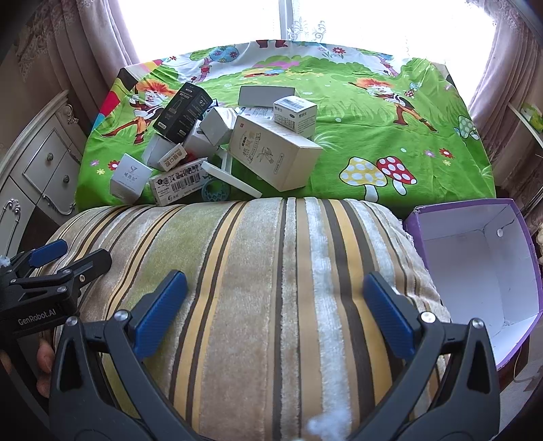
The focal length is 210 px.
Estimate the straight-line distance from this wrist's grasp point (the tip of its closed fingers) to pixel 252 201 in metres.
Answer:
0.072

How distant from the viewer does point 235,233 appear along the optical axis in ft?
0.451

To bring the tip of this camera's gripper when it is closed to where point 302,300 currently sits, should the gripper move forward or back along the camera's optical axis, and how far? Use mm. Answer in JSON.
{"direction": "back", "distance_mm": 30}

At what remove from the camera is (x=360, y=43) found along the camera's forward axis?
1.738 feet

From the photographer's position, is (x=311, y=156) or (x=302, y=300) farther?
(x=311, y=156)

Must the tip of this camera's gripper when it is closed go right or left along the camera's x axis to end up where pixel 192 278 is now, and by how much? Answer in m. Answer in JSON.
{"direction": "left", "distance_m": 0.050}

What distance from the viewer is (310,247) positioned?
12.3 cm

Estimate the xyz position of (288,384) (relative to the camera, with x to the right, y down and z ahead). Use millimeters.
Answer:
(6, 73, 65)

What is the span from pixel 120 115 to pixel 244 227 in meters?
0.474

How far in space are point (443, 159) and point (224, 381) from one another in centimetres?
40.0

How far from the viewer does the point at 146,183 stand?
0.202 m

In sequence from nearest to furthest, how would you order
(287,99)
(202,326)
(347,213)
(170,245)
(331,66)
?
(202,326) → (170,245) → (347,213) → (287,99) → (331,66)

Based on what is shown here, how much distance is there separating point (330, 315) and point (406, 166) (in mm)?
261

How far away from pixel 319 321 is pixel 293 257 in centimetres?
4.1

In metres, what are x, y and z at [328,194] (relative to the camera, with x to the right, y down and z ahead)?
(0.061, -0.019, 0.235)

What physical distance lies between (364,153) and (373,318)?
242 mm

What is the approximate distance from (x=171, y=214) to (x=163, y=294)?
98mm

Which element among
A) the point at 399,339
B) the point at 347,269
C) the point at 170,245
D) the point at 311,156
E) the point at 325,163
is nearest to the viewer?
the point at 399,339

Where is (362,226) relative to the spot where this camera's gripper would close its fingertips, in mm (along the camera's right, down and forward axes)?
(63, -25, 12)

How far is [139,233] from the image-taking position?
149mm

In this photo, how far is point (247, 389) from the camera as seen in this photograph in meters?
0.064

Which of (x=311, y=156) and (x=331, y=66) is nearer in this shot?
(x=311, y=156)

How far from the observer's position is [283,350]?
0.079 m

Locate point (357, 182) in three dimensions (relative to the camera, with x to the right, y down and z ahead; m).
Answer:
(0.102, -0.035, 0.242)

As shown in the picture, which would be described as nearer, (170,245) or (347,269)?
(347,269)

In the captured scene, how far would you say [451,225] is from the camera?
0.253 meters

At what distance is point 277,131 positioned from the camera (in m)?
0.204
